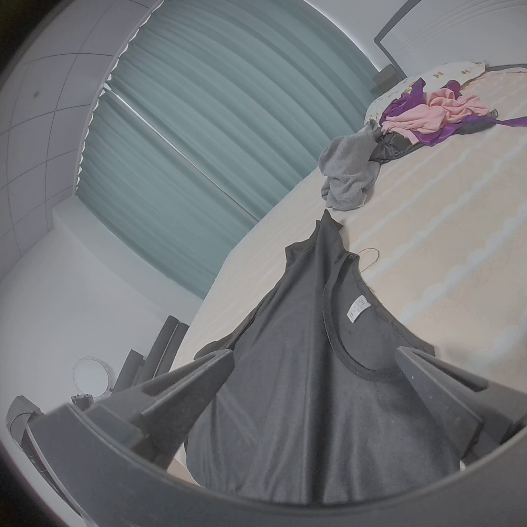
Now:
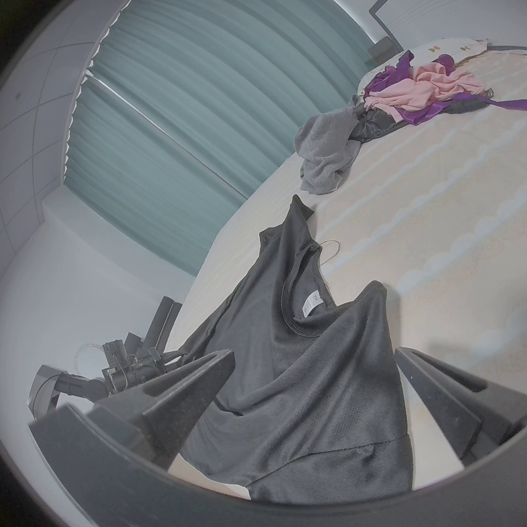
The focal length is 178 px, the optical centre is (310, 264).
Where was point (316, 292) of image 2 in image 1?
[361, 296]
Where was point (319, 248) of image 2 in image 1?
[357, 257]
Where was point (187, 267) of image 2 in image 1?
[194, 288]
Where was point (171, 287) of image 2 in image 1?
[176, 307]
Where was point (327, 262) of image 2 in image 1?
[367, 268]
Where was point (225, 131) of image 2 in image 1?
[238, 154]
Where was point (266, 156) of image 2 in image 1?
[278, 180]
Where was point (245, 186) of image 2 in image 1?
[257, 208]
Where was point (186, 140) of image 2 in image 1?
[200, 161]
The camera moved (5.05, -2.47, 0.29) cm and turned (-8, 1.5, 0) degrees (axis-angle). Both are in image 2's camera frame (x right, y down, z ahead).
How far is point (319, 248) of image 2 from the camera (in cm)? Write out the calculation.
Same point in image 1: (357, 257)
Lens distortion: small
Without the rotation = (357, 257) rotated by (8, -1.5, 0) degrees = (353, 232)
Parallax in x = 353 − 319 = 34 px
Pixels from centre = 353 − 310 = 43 px
Depth = (focal length × move right − pixels from centre × move ahead) / parallax = (178 × 5.05 − 43 × 0.29) / 34 = (898.9 − 12.47) / 34 = 886.43 / 34 = 26.1 cm
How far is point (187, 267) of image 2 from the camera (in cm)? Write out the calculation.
Same point in image 1: (194, 288)
Lens distortion: too large to triangulate
Depth ≈ 223.7 cm
